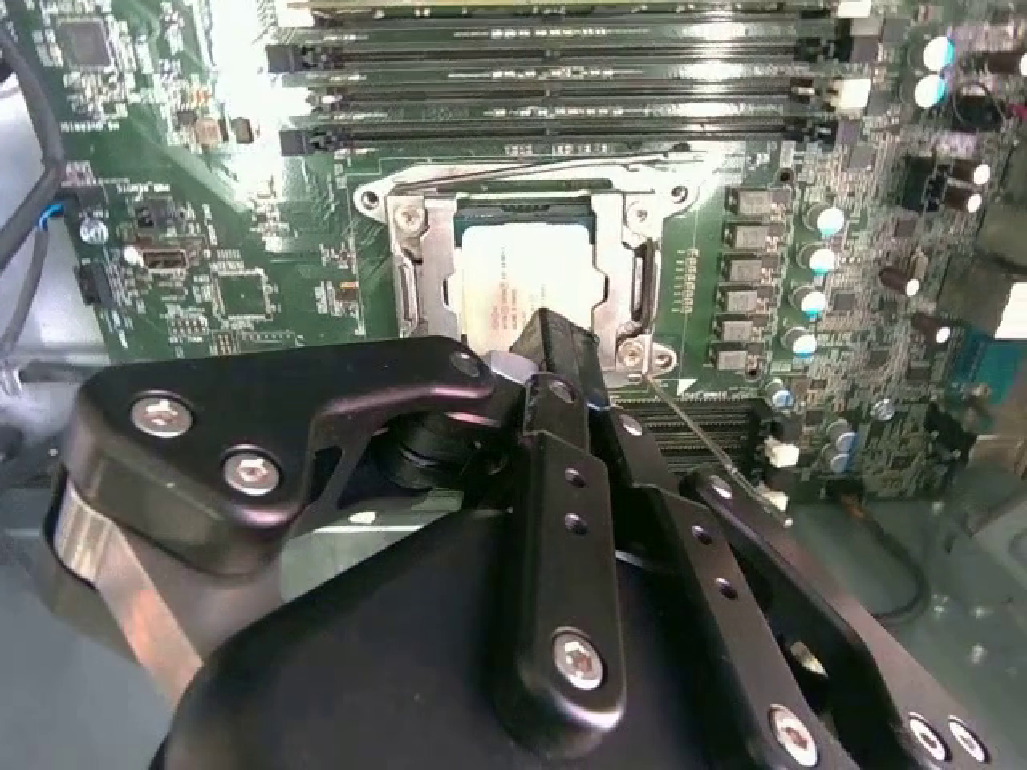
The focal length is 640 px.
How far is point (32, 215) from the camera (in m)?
0.17
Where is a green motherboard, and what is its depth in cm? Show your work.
Location: (796, 156)
Edges: (76, 249), (976, 249)
Size in pixels = 976 - 76 = 900 px
Real size ~ 29.2 cm
Depth = focal length * real size / size in pixels = 640 * 29.2 / 900 = 20.8 cm
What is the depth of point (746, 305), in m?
0.21
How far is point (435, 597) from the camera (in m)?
0.07
